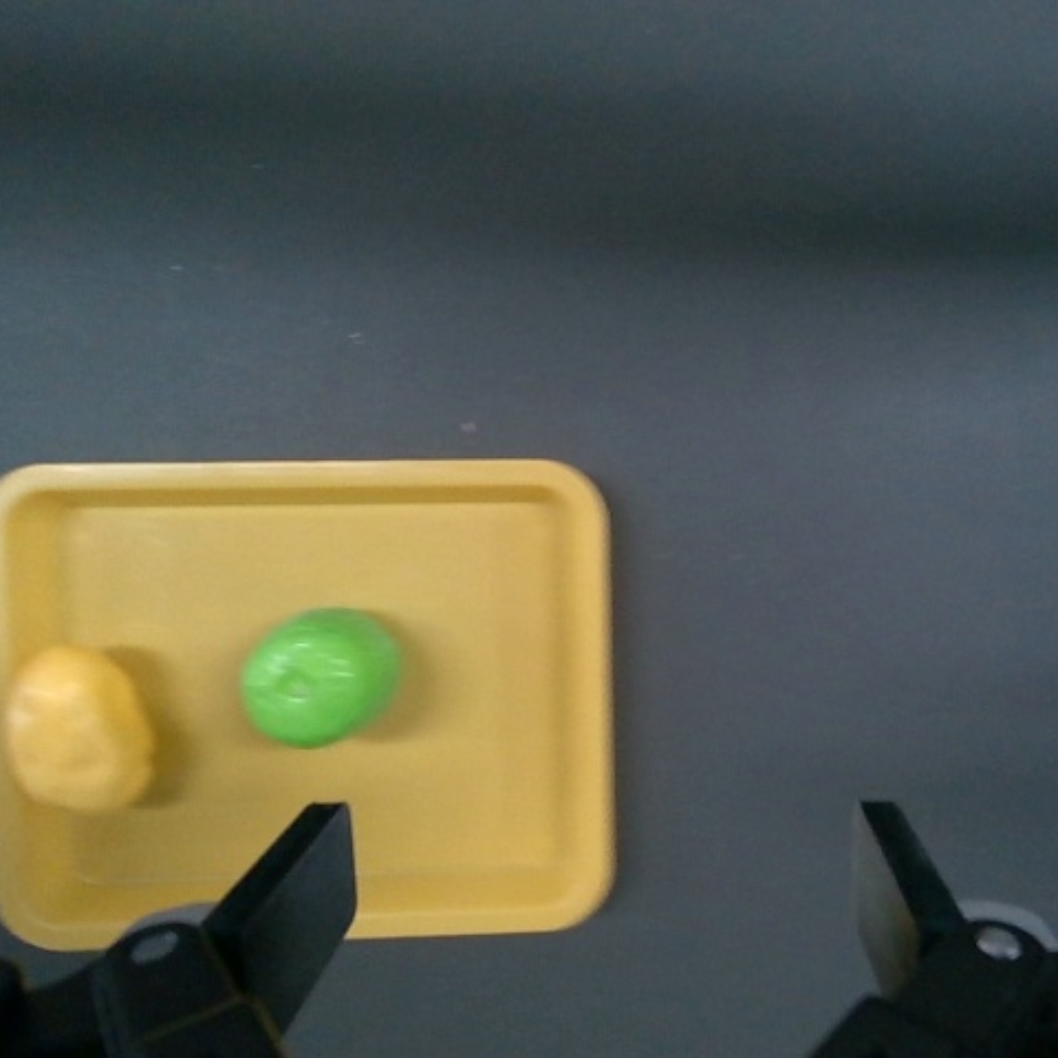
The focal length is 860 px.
<question>With the gripper opened to 8 inches, will the apple fit between the fingers? Return a boolean.</question>
<answer>true</answer>
<question>Work out how far the tray is from the camera's viewpoint. Roughly is fine. Spell it out.</question>
<answer>nineteen inches</answer>
